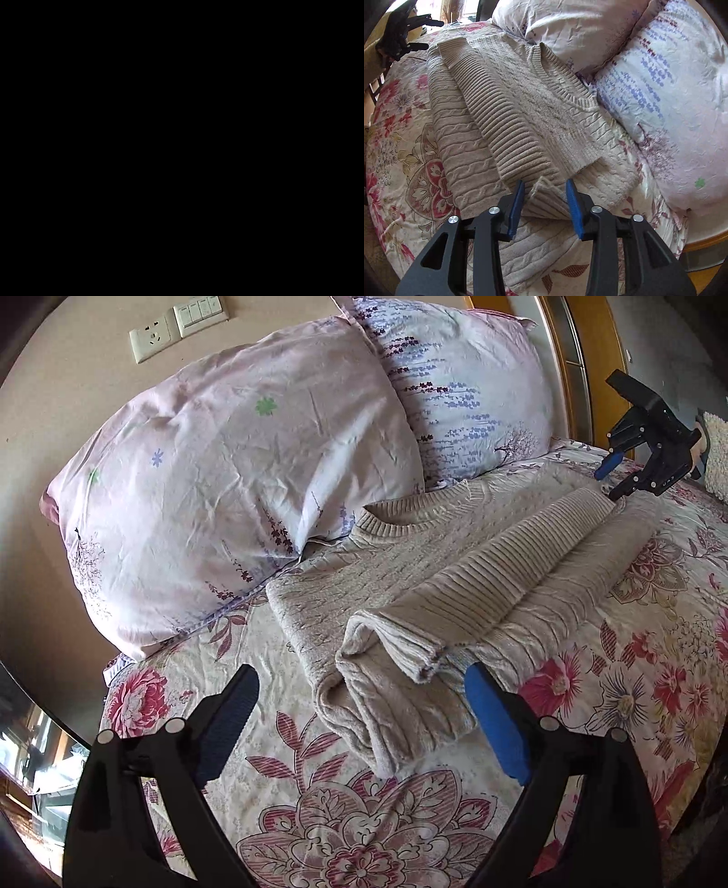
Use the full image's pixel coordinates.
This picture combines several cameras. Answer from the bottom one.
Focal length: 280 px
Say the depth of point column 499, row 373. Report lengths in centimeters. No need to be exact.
33

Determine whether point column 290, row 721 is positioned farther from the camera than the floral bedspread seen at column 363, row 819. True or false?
true

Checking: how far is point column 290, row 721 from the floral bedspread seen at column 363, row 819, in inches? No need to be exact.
4

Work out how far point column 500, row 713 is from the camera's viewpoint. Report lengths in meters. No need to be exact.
0.08

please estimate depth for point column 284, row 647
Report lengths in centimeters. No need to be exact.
25

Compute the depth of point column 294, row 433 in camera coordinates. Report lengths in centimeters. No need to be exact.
27

